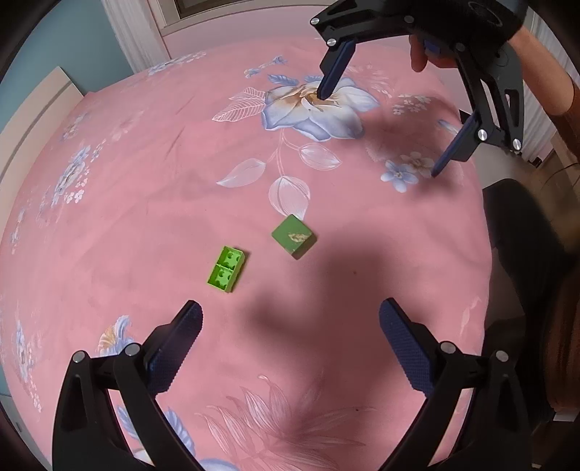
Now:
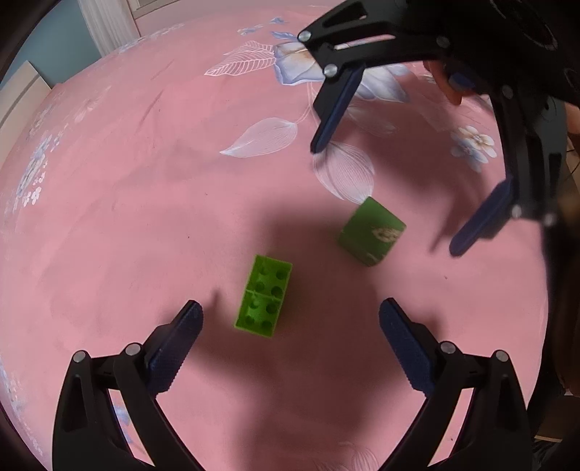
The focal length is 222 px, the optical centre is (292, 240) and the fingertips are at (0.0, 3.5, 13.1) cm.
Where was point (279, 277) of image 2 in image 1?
[236, 259]
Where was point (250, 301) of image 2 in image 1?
[219, 272]
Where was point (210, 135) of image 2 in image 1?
[213, 168]
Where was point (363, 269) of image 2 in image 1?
[293, 261]
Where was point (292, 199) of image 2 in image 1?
[253, 215]
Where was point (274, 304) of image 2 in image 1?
[231, 275]
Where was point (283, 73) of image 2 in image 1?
[267, 119]
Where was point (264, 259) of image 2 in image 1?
[230, 249]
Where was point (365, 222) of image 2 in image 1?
[285, 230]
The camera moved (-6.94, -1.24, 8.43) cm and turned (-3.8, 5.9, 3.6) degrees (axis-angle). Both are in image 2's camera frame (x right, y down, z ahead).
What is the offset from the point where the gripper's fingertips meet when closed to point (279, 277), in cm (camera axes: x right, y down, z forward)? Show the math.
In image 1: (236, 259)
Lens distortion: small
Without the rotation = (236, 259) rotated by (3.8, -5.9, -3.6) degrees = (212, 249)
Shift in x = 212 − 279 = -67 px
Pixels from centre = 212 − 292 = -80 px
Depth = (focal length × move right − pixels from centre × move ahead) ÷ shift = (222 × (-6.94) − (-80) × 8.43) ÷ (-67) = (-1540.68 − (-674.4)) ÷ (-67) = -866.28 ÷ (-67) = 12.9 cm
Right of the camera = (x − centre x) × depth ÷ focal length = (279 − 292) × 12.9 ÷ 222 = -0.8 cm
Down from the camera = (y − centre y) × depth ÷ focal length = (277 − 240) × 12.9 ÷ 222 = 2.1 cm
Offset = (right, down, depth) − fingertips = (-0.8, 2.1, 12.9) − (0.0, 3.5, 13.1) = (-0.8, -1.4, -0.2) cm
Would the fingertips close on that exact spot? maybe
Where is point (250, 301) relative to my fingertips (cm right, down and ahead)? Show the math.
In image 1: (219, 272)
Lens distortion: too large to triangulate
Depth by eye ≈ 12.1 cm
Right of the camera = (x − centre x) × depth ÷ focal length = (250 − 292) × 12.1 ÷ 222 = -2.3 cm
Down from the camera = (y − centre y) × depth ÷ focal length = (301 − 240) × 12.1 ÷ 222 = 3.3 cm
Offset = (right, down, depth) − fingertips = (-2.3, 3.3, 12.1) − (0.0, 3.5, 13.1) = (-2.3, -0.2, -1.0) cm
Would the fingertips close on that exact spot? maybe
